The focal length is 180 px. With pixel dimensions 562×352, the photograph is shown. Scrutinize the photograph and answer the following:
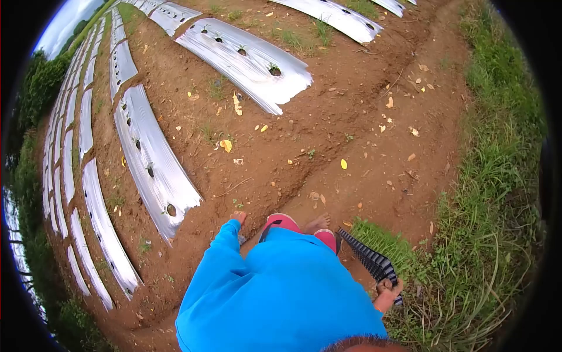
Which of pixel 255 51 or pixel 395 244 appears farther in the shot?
pixel 255 51

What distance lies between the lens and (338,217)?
130.9 centimetres

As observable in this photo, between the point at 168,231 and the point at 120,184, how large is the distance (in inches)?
43.56

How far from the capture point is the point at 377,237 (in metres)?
0.665

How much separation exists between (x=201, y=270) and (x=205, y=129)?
138.9 centimetres

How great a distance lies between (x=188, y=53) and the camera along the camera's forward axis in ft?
5.113

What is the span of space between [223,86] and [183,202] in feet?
3.550

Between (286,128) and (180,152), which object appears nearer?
(286,128)

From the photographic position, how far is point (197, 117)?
1521 millimetres

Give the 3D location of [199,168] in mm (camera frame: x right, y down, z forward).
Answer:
(-683, -92, 1396)

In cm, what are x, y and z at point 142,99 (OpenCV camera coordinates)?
(-158.8, -91.8, 145.2)

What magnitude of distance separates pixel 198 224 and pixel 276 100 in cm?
109.7

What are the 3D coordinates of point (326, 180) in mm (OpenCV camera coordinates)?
(350, 10, 1348)

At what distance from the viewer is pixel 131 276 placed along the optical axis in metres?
1.313

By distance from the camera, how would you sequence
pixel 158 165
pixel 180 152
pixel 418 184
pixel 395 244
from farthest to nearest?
pixel 180 152
pixel 158 165
pixel 418 184
pixel 395 244

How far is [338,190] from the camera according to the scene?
4.390 ft

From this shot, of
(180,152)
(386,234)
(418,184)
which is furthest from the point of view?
(180,152)

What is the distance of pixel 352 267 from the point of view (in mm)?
1146

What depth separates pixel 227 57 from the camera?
135.9 cm

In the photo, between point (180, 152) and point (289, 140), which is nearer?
point (289, 140)

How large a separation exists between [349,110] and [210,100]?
1.256 metres

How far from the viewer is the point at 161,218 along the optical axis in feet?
4.062

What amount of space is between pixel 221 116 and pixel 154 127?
69.0 centimetres
